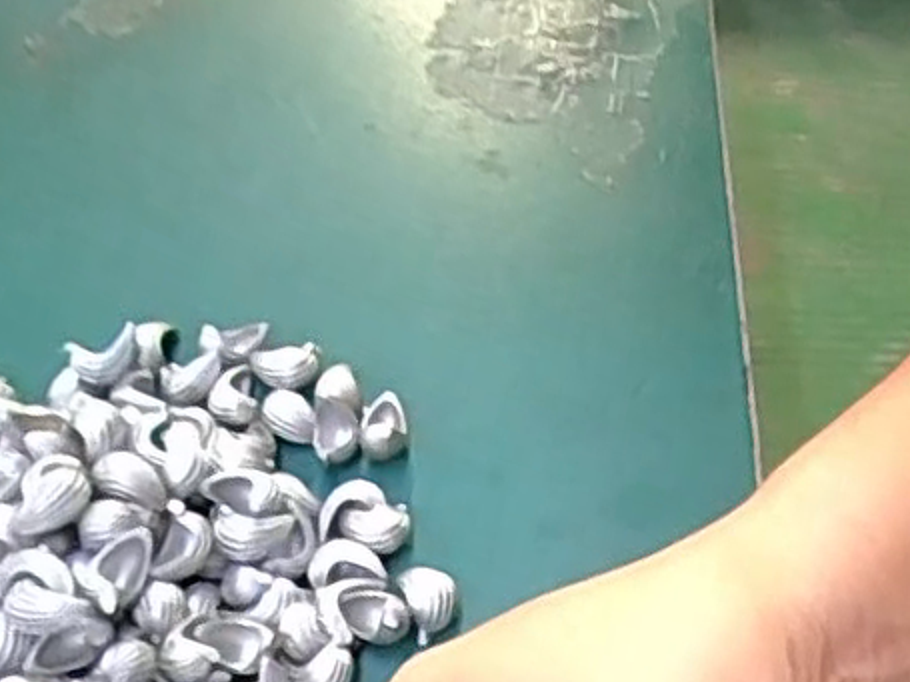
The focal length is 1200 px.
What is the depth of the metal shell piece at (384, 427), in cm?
33.2
